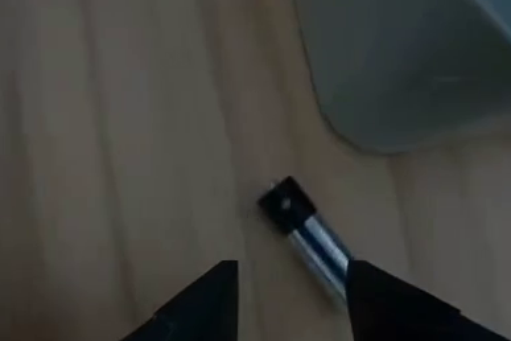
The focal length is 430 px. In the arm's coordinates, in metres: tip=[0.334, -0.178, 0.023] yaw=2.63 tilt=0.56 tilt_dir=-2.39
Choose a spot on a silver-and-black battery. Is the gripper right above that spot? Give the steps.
Silver-and-black battery: at (304, 234)
Where the gripper would land: (266, 278)
Gap right in the image: about 0.011 m
Gap up in the image: about 0.014 m
Image right, in the arm's axes = (cos(yaw), sin(yaw)) = (cos(2.63), sin(2.63)) = (-0.872, 0.490)
Image up, in the arm's axes = (-sin(yaw), cos(yaw)) = (-0.490, -0.872)
Move = gap right * image right + gap up * image up = 0.011 * (-0.872, 0.490) + 0.014 * (-0.490, -0.872) = (-0.016, -0.007) m
Target = tip + move = (0.334, -0.178) + (-0.016, -0.007) = (0.318, -0.185) m
Distance to move = sqrt((-0.016)^2 + (-0.007)^2) = 0.017 m
Lined up (within 0.02 m)? 0.017 < 0.02, so yes
